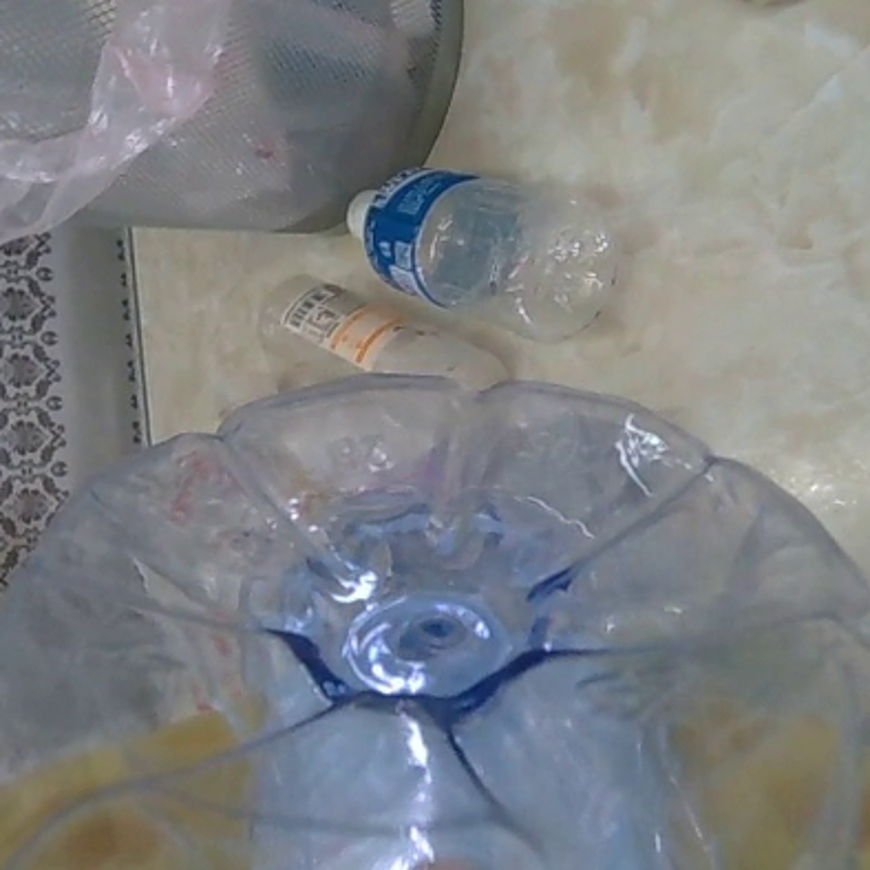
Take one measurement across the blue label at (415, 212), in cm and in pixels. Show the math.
Real span ≈ 5.8 cm
Edges: (395, 285), (428, 169)
Apparent span = √((428 - 395)² + (285 - 169)²) = 121 px
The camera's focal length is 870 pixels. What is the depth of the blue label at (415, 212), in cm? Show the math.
Depth = focal length · real span / apparent span = 870 · 5.8 / 121 = 41.7 cm
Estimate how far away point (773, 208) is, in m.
0.345
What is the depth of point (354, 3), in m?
0.408
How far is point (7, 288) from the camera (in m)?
0.769
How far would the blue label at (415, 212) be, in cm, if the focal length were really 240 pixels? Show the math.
Depth = focal length · real span / apparent span = 240 · 5.8 / 121 = 11.5 cm
